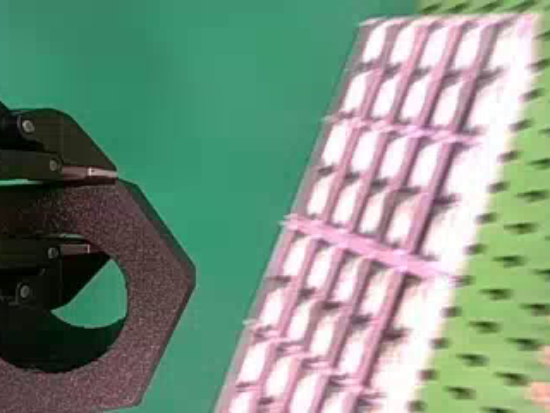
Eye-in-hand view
Q: Judging from the image, how far is point (294, 92) from point (473, 42) in inches?
A: 9.1 in.
Q: What is the depth value of point (421, 241) in inches?
A: 17.7 in.
Q: In terms of depth, which comes first from the camera: point (153, 116) or point (179, 236)?
A: Point (153, 116).
Q: What distance separates point (262, 62) from the camera in inches?
A: 16.8 in.
Q: what's the real distance point (421, 241) to point (351, 272)
[inches]
A: 3.8 in.
